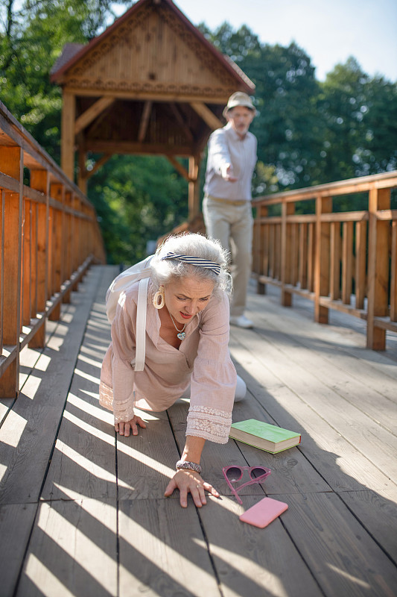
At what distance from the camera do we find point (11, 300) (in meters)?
2.62

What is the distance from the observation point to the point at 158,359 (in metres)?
2.36

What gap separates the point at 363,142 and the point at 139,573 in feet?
98.7

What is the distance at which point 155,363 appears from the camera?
241 centimetres

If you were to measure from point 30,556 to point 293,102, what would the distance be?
95.8 ft

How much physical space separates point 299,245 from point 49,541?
4.59 m

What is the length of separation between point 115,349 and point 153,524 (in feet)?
2.64

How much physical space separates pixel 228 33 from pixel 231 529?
34877 mm

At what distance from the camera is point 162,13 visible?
8766mm

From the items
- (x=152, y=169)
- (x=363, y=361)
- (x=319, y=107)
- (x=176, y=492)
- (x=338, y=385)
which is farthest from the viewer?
(x=319, y=107)

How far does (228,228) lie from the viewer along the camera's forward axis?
484 centimetres

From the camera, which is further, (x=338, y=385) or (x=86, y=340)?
(x=86, y=340)

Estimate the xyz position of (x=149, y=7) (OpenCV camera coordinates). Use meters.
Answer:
(-0.76, -4.50, 8.70)

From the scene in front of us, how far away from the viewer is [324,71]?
36.0 meters

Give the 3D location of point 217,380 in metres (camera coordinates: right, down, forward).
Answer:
(0.07, 0.29, 1.99)

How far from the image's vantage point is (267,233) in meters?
7.15

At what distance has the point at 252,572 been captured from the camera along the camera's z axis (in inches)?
54.9

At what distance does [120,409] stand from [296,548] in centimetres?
99

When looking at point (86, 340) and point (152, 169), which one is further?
point (152, 169)

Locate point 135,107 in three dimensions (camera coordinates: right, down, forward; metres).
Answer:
(-1.34, -4.09, 12.00)

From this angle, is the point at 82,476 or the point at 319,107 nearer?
the point at 82,476

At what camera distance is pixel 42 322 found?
3.52 m

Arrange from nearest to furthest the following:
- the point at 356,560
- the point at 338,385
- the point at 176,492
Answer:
the point at 356,560
the point at 176,492
the point at 338,385
